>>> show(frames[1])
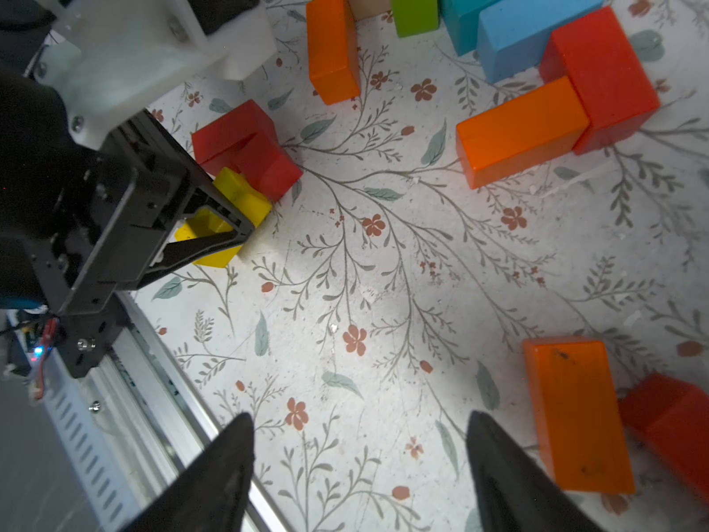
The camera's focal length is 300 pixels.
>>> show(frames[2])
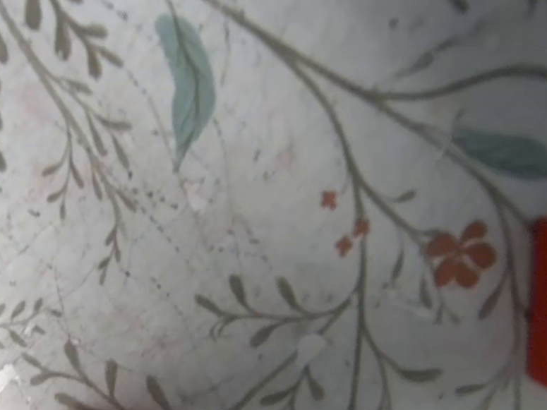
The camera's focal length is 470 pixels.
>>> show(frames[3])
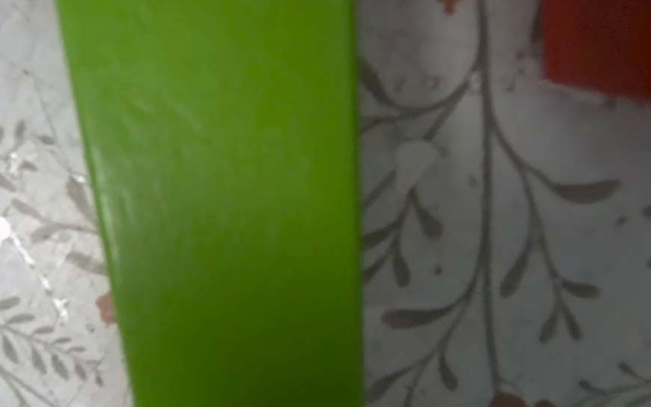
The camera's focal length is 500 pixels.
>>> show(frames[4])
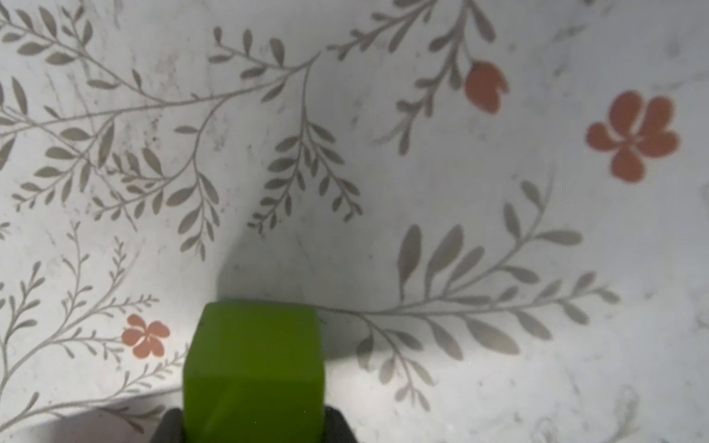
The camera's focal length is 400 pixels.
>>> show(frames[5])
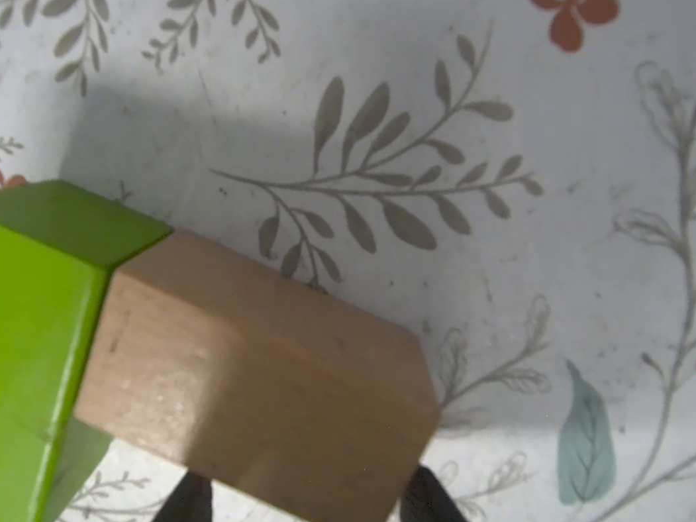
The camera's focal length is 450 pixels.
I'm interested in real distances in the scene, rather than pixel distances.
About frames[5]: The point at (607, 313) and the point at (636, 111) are 40mm apart.
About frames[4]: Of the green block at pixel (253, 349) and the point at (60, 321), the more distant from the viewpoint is the point at (60, 321).
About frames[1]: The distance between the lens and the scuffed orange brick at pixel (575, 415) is 132mm.
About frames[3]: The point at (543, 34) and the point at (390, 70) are 22mm apart.
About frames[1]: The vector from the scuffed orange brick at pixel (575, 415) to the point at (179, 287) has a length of 279mm.
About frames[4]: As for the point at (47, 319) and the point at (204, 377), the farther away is the point at (47, 319).
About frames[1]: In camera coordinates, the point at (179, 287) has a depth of 256mm.
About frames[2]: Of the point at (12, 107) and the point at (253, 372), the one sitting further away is the point at (253, 372).
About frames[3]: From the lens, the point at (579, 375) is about 104mm away.
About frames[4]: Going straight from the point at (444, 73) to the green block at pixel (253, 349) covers 71mm.
